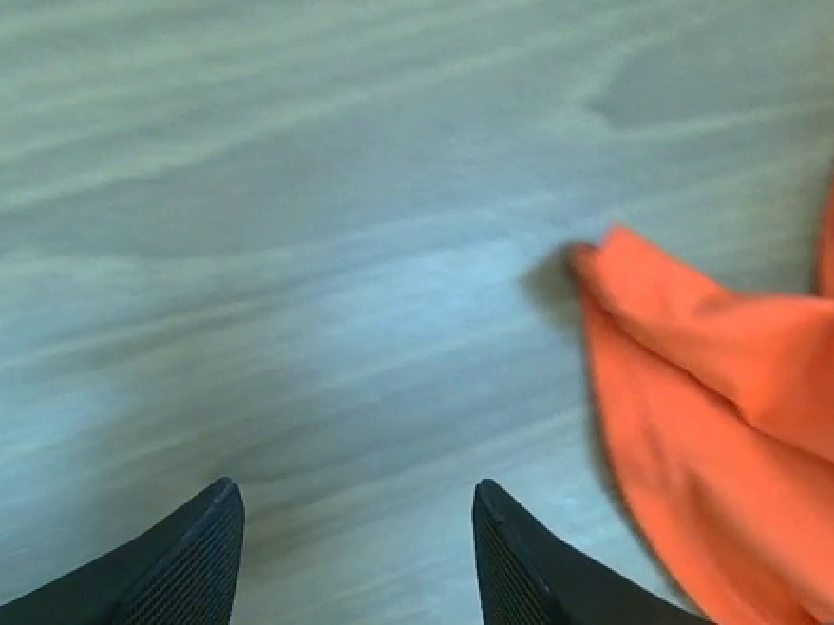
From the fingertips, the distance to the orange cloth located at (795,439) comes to fifteen centimetres.
